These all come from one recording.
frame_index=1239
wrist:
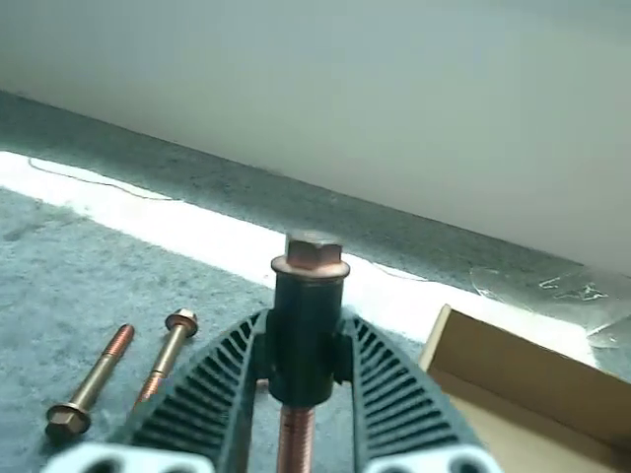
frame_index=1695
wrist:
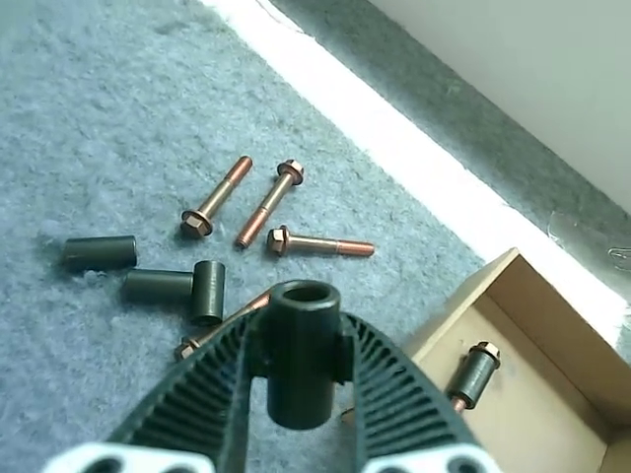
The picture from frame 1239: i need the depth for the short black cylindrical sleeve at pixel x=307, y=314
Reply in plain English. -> Roughly 4.4 in from the viewpoint.
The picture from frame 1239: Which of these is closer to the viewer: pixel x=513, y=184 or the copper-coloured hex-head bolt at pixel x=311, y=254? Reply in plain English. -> Closer: the copper-coloured hex-head bolt at pixel x=311, y=254
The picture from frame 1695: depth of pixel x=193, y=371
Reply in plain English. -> Somewhere near 3.8 in.
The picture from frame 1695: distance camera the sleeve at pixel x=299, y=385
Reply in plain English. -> About 4.6 in.
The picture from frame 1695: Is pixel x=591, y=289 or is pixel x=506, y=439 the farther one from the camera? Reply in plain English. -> Pixel x=591, y=289.
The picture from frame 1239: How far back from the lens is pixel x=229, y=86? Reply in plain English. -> Pixel x=229, y=86 sits about 18.6 in away.
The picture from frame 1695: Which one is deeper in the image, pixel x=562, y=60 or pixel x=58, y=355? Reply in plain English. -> Pixel x=562, y=60, I'd say.
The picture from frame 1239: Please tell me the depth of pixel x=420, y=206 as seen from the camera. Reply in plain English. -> Its depth is about 18.7 in.
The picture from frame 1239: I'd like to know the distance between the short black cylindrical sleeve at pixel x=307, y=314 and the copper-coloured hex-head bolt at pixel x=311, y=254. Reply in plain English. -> Looks like 0.6 in.
